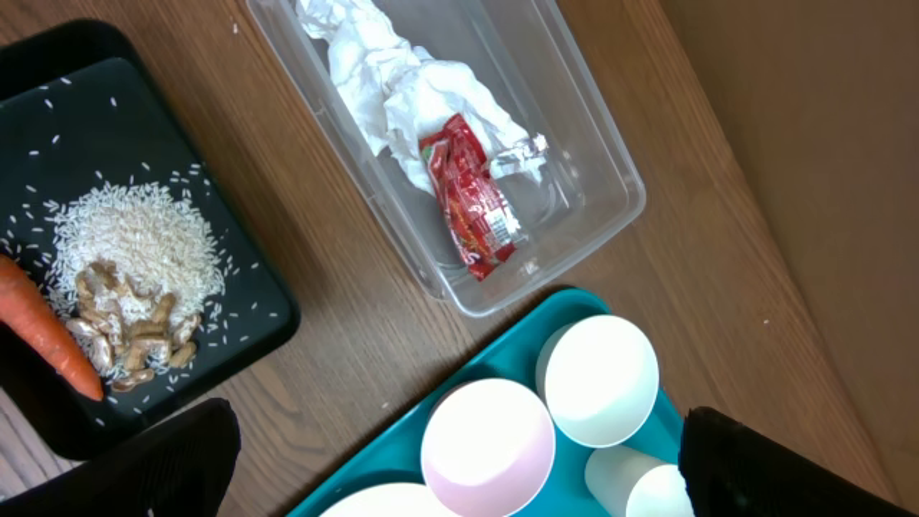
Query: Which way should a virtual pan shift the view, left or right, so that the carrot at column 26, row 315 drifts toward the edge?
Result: Right.
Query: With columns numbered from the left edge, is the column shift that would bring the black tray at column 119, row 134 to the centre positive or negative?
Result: Positive.
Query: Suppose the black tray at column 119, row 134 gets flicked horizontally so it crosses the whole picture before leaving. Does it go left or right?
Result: Right.
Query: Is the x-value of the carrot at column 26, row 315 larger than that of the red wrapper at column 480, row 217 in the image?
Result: No.
